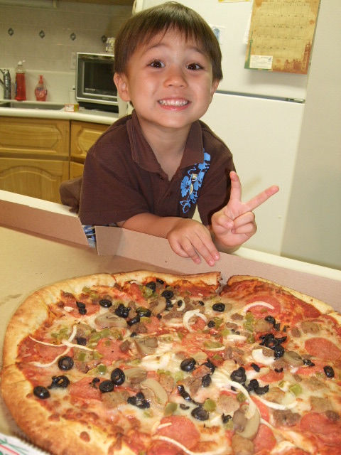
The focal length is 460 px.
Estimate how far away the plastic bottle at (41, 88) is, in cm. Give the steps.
Edge pixels: (40, 75), (40, 101)
Physical size: about 24.5 cm
Size in the image = 101 - 75 = 26 px
Distance = focal length * physical size / size in the image = 460 * 24.5 / 26 = 433.5 cm
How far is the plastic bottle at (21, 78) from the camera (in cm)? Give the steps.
Edge pixels: (20, 60), (20, 101)
Physical size: about 36.8 cm
Size in the image = 101 - 60 = 41 px
Distance = focal length * physical size / size in the image = 460 * 36.8 / 41 = 412.9 cm
